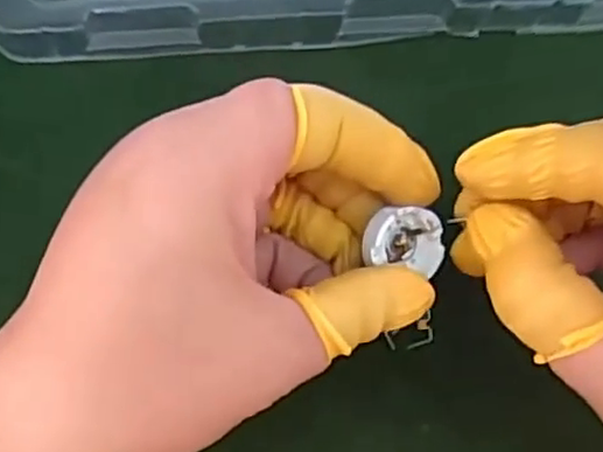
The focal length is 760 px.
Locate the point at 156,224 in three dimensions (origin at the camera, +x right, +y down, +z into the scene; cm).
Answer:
(-3.1, 0.0, 16.0)

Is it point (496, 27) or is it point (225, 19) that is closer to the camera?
point (225, 19)

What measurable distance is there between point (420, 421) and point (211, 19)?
147 mm

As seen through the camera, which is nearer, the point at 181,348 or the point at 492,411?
the point at 181,348

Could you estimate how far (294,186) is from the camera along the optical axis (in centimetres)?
22.0

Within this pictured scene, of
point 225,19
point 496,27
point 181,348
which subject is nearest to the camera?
point 181,348

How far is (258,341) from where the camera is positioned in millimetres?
174

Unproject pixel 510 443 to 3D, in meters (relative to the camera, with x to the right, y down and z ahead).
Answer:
(0.067, 0.070, 0.250)

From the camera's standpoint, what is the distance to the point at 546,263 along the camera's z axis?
185 millimetres

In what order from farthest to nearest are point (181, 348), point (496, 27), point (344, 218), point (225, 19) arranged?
point (496, 27) → point (225, 19) → point (344, 218) → point (181, 348)

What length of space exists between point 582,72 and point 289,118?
0.511ft

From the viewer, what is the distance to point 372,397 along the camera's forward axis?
24.9 centimetres

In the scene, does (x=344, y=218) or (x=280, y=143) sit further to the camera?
(x=344, y=218)

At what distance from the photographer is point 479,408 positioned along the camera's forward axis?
251 millimetres

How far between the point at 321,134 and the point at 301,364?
56mm

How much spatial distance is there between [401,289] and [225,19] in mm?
107

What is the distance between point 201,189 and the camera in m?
0.162

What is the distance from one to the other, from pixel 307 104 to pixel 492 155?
4.7 cm

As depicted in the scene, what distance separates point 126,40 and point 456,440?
0.556 feet

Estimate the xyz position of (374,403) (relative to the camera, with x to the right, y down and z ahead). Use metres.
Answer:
(0.024, 0.058, 0.249)

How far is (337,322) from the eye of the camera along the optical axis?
190 millimetres

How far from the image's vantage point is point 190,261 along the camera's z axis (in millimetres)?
161

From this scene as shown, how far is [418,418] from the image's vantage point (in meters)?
0.251
